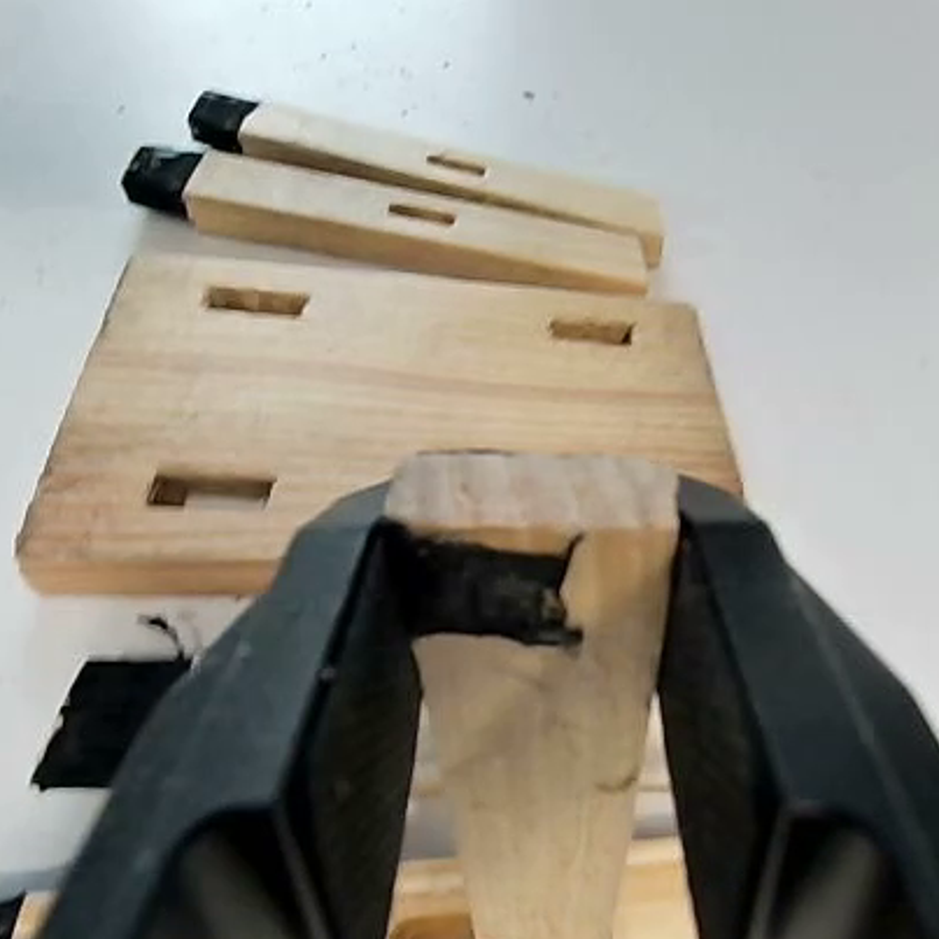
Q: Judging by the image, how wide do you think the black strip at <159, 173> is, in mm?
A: 27 millimeters.
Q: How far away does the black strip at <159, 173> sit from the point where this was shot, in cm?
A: 31.0 centimeters.
